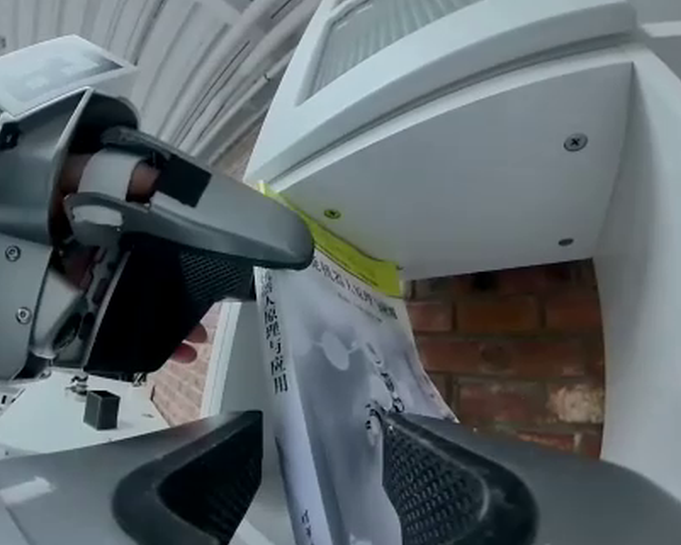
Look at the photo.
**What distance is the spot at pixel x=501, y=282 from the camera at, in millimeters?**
Approximately 347 millimeters.

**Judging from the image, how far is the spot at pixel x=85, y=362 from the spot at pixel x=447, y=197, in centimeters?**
About 25.0 centimeters apart.

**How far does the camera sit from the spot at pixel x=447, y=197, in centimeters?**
Close to 19.0 centimeters.

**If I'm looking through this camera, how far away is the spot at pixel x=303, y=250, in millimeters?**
The camera is 123 millimeters from the spot at pixel x=303, y=250.

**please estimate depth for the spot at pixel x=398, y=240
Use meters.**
0.261 meters or so.

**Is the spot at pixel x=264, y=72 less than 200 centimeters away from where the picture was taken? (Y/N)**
Y

